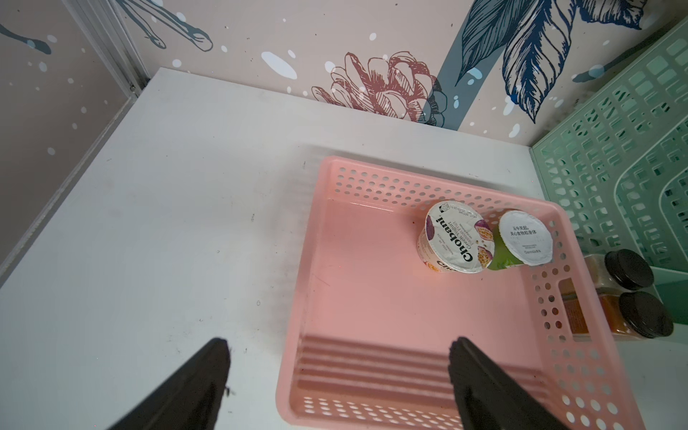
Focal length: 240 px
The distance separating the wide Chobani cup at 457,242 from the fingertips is 26.1 cm.
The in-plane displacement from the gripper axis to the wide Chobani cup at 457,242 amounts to 15.0 cm right and 8.6 cm down.
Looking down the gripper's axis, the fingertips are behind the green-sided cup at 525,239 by 20.0 cm.
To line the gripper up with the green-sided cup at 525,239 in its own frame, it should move 24.0 cm right and 8.4 cm down.
